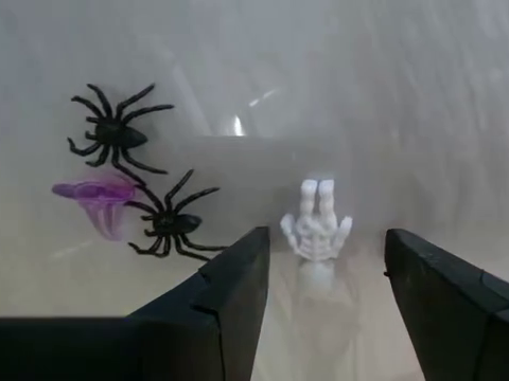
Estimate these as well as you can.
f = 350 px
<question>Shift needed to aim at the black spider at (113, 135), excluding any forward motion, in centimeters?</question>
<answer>Left: 6.9 centimetres, then up: 3.4 centimetres</answer>
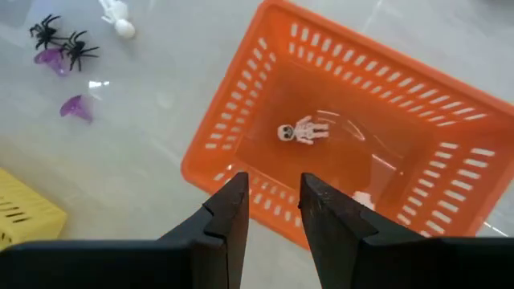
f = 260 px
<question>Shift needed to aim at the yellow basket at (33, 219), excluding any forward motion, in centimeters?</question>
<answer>Left: 17.7 centimetres, then down: 6.6 centimetres</answer>
